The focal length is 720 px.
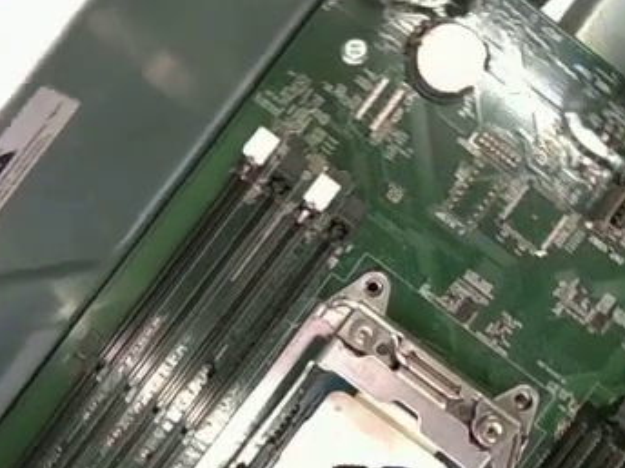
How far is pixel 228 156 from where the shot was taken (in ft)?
0.688

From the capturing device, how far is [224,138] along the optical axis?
0.210m

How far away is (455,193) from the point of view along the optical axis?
0.696ft

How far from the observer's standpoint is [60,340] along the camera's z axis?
0.212 metres

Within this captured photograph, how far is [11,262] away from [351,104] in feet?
0.368

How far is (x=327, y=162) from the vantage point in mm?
210

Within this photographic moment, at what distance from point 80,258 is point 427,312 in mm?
99

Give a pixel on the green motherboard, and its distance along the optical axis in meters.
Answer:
[567, 251], 0.213 meters

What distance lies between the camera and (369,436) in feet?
0.670

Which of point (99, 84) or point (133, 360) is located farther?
point (133, 360)

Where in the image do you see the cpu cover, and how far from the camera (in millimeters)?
(426,374), 206 millimeters

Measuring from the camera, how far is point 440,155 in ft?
0.695

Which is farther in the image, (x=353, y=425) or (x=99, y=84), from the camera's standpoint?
(x=353, y=425)

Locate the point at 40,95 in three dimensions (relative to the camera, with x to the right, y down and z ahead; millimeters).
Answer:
(-35, -18, 94)

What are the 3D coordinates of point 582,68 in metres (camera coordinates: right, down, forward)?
(0.081, -0.050, 0.213)

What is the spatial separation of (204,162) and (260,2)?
0.205 feet

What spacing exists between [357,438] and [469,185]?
0.262ft

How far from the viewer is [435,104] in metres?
0.212
